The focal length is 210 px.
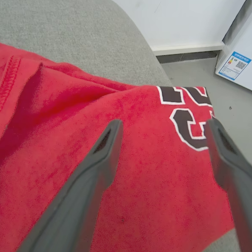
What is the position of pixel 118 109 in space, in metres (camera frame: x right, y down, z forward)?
(-0.005, -0.012, 0.153)

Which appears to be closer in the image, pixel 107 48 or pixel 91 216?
pixel 91 216

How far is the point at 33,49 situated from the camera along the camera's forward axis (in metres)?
0.212

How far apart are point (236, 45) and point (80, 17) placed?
2.020ft

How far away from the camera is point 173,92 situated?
0.566ft

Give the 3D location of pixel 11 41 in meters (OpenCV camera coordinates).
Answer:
(-0.109, -0.081, 0.212)

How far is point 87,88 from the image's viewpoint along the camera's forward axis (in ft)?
0.508

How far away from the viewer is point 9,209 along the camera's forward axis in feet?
0.398

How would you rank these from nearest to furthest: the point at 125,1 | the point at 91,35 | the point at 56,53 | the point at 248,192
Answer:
the point at 248,192
the point at 56,53
the point at 91,35
the point at 125,1

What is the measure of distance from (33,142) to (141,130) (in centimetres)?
7.0

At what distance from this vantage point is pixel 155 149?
150mm

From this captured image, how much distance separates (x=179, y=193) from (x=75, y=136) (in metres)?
0.078

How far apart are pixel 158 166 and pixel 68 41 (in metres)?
0.171

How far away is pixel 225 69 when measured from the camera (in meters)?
0.759

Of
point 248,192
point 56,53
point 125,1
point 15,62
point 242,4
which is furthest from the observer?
point 242,4

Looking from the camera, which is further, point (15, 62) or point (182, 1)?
point (182, 1)

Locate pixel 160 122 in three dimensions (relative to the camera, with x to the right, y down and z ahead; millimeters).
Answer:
(27, -3, 160)

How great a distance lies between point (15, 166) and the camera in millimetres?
132

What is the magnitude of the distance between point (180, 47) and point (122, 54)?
0.559 meters

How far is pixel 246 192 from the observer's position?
6.4 centimetres

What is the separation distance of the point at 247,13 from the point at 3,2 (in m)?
0.693

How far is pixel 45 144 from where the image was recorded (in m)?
0.140

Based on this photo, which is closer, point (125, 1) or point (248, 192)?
point (248, 192)
